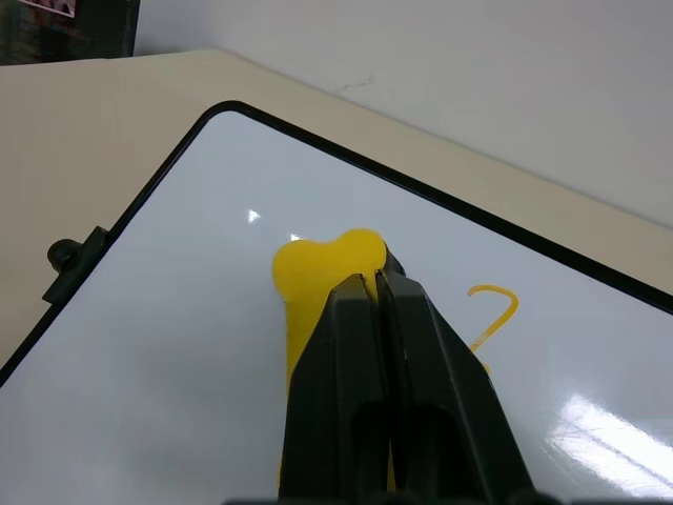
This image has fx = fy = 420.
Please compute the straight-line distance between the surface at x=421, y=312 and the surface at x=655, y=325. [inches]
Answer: The Euclidean distance from the surface at x=421, y=312 to the surface at x=655, y=325 measures 3.0 inches.
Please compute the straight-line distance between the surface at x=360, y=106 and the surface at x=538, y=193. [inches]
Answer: The direct distance between the surface at x=360, y=106 and the surface at x=538, y=193 works out to 10.1 inches.
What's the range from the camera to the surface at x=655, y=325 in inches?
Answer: Along the camera's viewing axis, the surface at x=655, y=325 is 4.2 inches out.
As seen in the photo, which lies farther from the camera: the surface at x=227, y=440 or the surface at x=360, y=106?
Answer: Looking at the surface at x=227, y=440 and the surface at x=360, y=106, the one further back is the surface at x=360, y=106.
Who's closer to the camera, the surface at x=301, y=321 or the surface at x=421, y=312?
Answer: Of the surface at x=301, y=321 and the surface at x=421, y=312, nearest the camera position is the surface at x=421, y=312.
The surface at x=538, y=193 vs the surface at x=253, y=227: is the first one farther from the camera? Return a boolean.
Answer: true
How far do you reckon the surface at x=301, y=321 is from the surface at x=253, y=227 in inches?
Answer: Going straight from the surface at x=301, y=321 to the surface at x=253, y=227 covers 1.8 inches.
